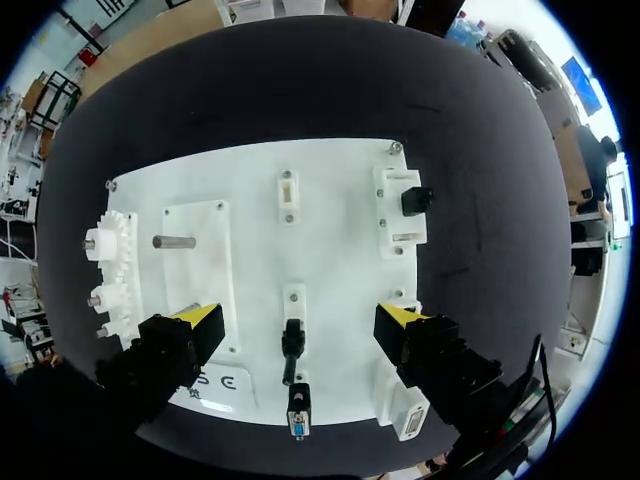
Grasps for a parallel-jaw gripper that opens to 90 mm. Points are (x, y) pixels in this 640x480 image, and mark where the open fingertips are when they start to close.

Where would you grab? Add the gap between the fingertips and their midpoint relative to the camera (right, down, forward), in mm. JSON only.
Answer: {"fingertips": [[264, 198], [313, 196]], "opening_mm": 34, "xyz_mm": [-13, -25, 145]}

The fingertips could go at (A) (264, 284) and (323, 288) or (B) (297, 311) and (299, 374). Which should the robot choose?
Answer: B

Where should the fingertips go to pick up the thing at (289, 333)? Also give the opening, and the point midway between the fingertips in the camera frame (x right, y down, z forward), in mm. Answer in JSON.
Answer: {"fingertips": [[243, 346], [346, 338]], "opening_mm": 60, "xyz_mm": [-8, 63, 108]}

